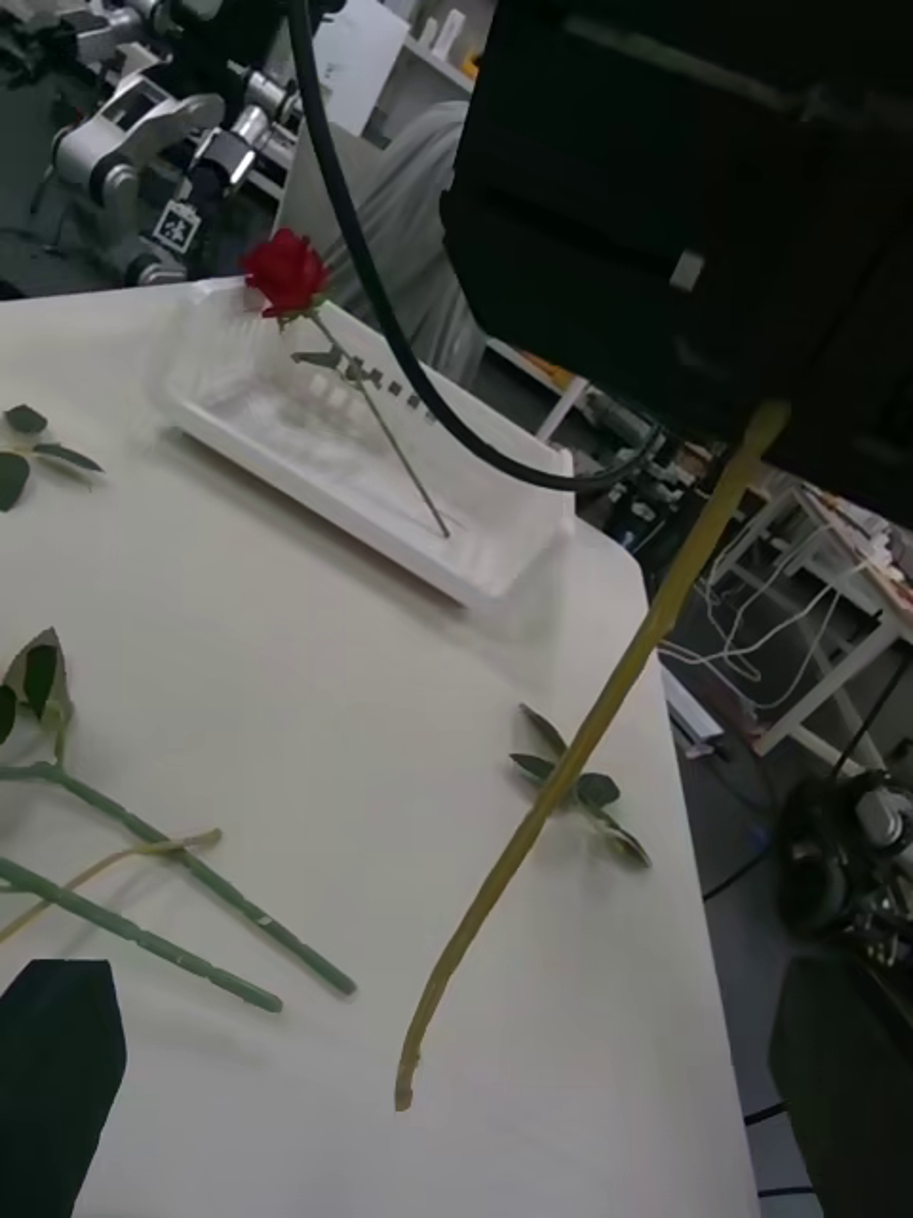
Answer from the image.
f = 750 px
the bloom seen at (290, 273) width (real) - 0.061 meters
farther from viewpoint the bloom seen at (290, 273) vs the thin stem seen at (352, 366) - the thin stem
